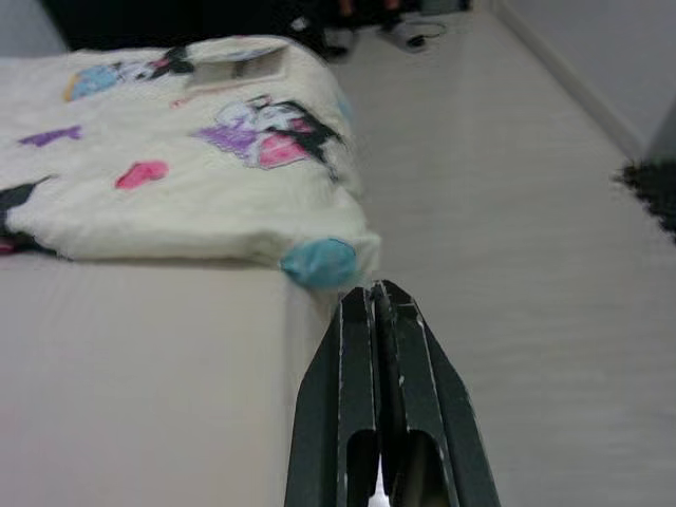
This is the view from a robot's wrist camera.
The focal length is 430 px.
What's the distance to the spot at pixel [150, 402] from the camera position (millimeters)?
389 mm.
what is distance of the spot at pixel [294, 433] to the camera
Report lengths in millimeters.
71 mm.
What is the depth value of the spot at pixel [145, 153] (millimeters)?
580 mm.
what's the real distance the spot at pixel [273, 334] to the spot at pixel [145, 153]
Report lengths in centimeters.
32.8 cm.
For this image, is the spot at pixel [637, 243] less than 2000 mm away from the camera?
Yep.
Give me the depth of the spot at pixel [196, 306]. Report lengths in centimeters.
44.8 cm.
